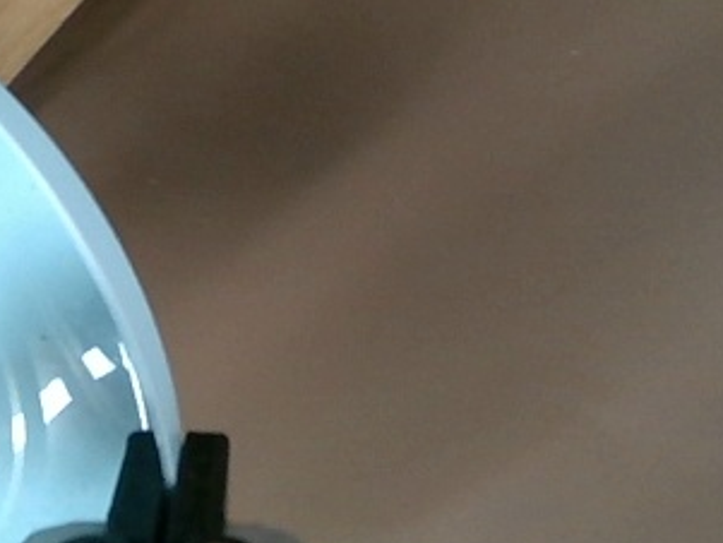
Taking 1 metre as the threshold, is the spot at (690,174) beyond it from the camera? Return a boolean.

false

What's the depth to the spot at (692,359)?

0.600 metres

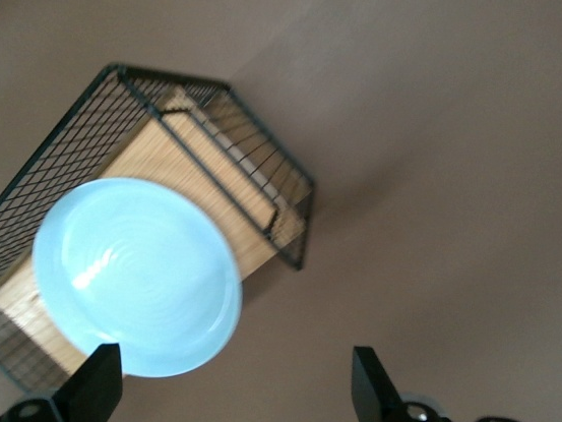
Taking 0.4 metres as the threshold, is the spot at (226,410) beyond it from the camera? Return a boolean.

true

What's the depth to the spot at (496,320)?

0.488 metres

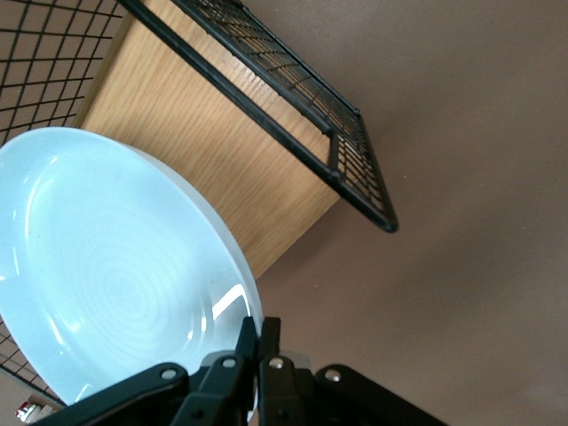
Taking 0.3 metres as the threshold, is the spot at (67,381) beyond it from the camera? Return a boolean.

false

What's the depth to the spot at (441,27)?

0.295 metres

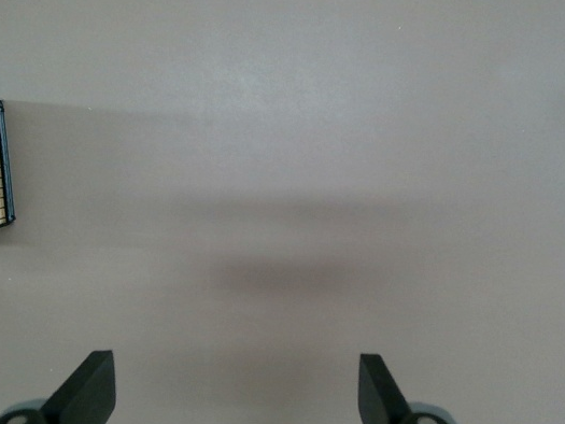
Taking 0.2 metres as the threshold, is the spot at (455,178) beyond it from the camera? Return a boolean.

true

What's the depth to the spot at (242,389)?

0.572 metres

